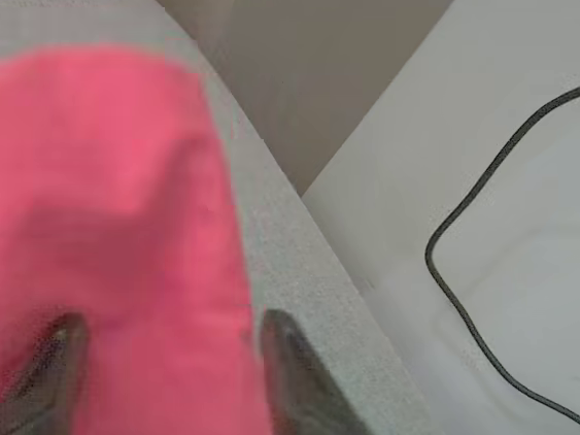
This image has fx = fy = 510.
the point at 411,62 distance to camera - 21.2in
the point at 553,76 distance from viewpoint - 17.5in
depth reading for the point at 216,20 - 14.7in
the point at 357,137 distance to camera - 23.0in
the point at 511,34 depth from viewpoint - 18.5in
